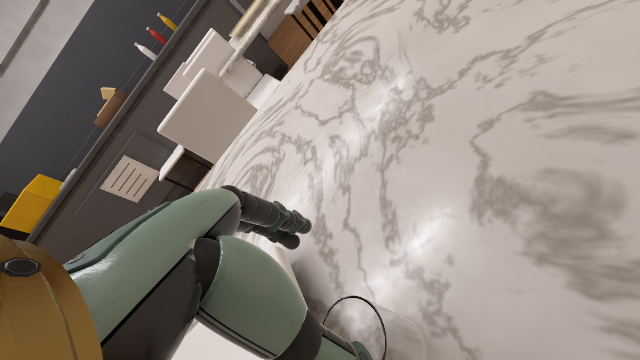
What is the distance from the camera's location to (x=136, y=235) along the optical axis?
6.4 cm

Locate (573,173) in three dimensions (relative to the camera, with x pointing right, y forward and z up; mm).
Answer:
(238, 241, 6)

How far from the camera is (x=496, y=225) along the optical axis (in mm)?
263

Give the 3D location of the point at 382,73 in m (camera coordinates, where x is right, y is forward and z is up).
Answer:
(0.126, 0.519, 0.215)

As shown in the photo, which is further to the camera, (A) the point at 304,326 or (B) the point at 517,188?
(B) the point at 517,188

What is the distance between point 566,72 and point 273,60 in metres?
3.218

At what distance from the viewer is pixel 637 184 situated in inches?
8.29

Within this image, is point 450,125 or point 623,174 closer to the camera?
point 623,174

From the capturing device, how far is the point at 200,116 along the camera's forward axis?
1.315 meters

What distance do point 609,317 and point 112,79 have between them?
428.5cm

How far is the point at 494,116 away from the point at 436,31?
0.803 feet

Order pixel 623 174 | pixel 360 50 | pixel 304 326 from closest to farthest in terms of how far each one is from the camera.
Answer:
pixel 304 326
pixel 623 174
pixel 360 50

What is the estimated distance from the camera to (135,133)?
9.345ft

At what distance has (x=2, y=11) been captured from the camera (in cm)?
325.9

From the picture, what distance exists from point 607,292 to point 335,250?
0.893ft

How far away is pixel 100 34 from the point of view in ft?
9.655

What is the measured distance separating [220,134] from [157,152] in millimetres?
2134

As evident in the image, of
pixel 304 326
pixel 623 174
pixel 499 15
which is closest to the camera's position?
pixel 304 326

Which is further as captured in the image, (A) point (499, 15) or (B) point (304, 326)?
(A) point (499, 15)

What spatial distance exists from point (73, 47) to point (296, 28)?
2714mm

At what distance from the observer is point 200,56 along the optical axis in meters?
1.863

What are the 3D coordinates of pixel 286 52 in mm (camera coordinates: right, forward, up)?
(-469, 3600, 1784)

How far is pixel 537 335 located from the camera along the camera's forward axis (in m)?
0.207
